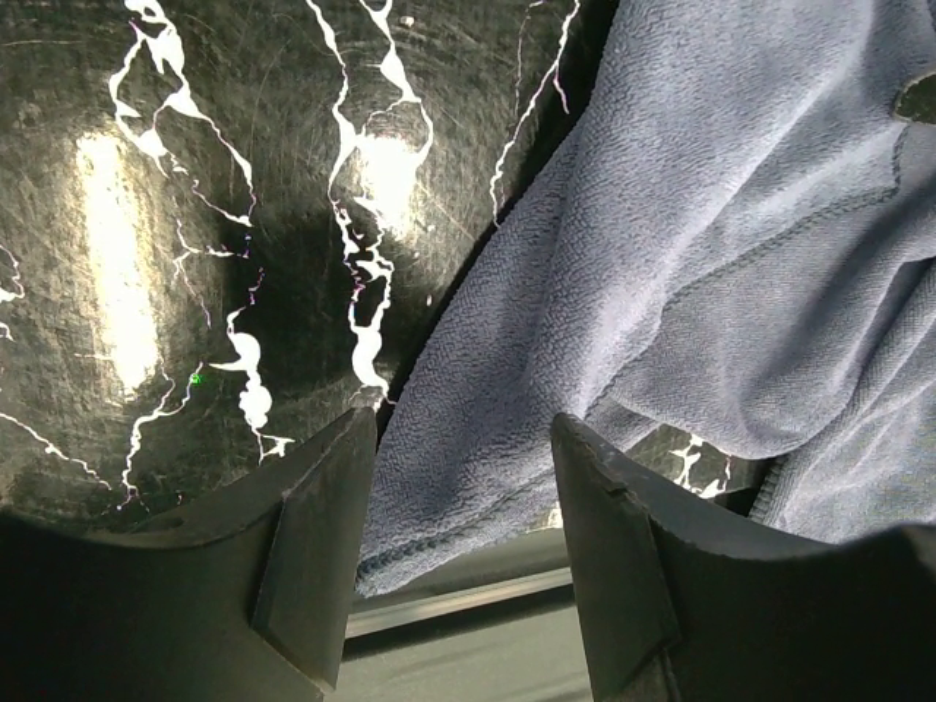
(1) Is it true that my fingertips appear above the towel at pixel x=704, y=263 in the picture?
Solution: No.
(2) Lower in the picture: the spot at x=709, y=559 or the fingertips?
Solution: The spot at x=709, y=559.
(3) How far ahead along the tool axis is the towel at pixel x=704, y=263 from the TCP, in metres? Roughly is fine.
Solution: 0.07 metres.
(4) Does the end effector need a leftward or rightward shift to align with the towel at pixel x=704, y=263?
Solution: Right.
